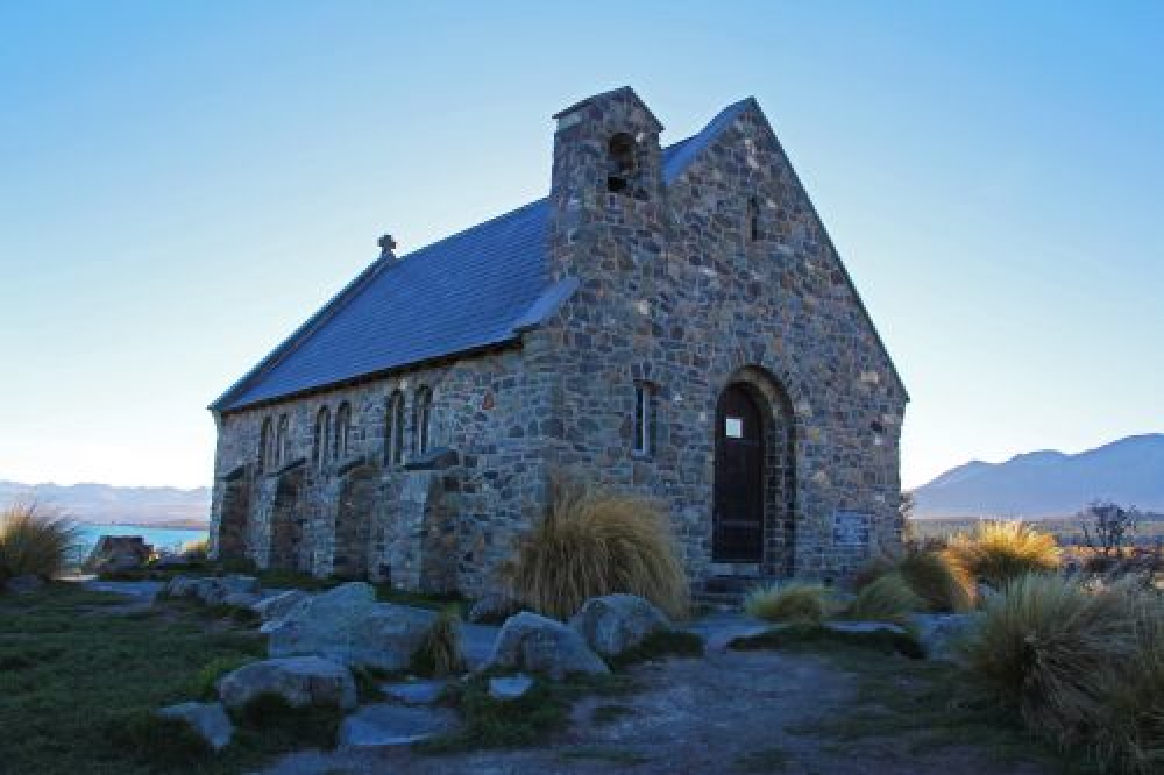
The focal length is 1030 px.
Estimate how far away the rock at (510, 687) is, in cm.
874.2
